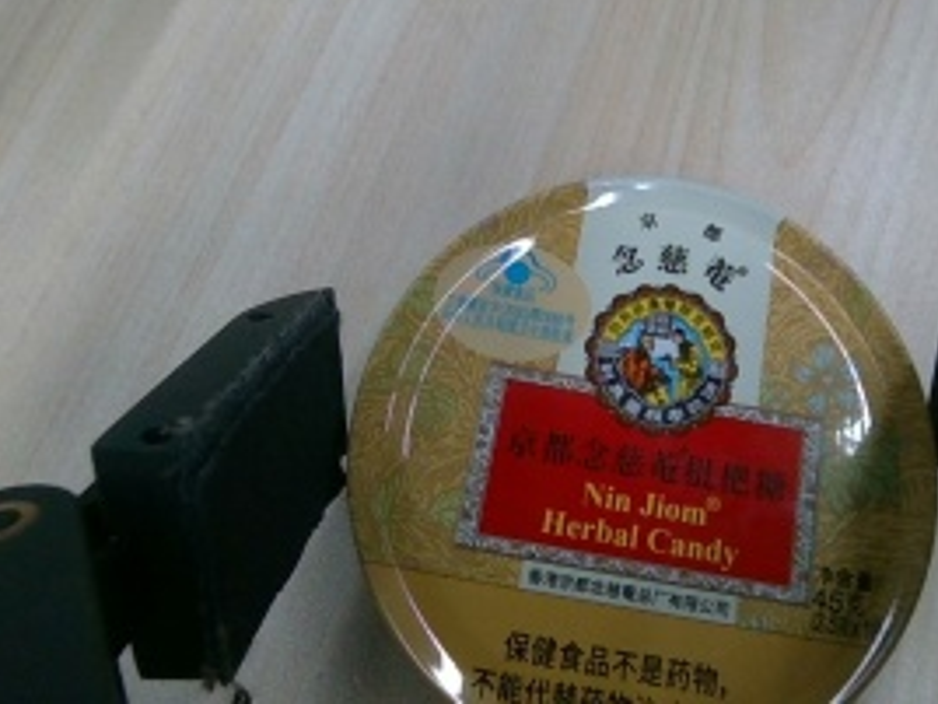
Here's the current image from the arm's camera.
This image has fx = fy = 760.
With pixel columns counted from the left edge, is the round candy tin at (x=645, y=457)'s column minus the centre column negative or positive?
positive
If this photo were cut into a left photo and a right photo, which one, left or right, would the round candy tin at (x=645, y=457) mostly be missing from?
left
